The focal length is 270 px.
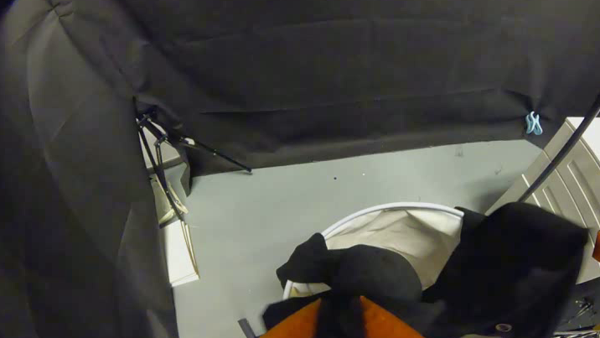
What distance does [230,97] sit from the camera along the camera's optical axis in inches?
32.14

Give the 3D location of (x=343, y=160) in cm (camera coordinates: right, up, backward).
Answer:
(18.2, 4.1, -112.3)

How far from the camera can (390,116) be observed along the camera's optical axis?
0.889 metres

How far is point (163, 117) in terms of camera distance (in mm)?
861

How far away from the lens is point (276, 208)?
3.348 feet

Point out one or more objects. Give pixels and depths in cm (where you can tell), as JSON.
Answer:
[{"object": "white ribbed panel", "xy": [583, 174]}, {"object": "grey floor", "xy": [273, 207], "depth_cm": 102.5}, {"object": "round white hamper", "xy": [407, 215]}, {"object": "black garment", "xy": [357, 274]}]

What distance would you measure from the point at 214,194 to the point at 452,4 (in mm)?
1145

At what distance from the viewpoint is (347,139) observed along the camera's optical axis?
0.996m

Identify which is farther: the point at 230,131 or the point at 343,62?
the point at 230,131

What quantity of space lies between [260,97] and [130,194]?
56.3 cm

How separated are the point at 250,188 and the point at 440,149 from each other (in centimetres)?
85.5

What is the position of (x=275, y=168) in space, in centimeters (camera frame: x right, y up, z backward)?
(-10.6, 0.5, -114.3)

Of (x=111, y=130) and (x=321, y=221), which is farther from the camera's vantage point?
(x=321, y=221)

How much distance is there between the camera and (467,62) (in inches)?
25.88

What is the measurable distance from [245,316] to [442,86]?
109.1cm

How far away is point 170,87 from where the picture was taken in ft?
2.497

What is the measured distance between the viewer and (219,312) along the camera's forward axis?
77.7 centimetres

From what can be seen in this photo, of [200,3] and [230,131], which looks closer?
[200,3]
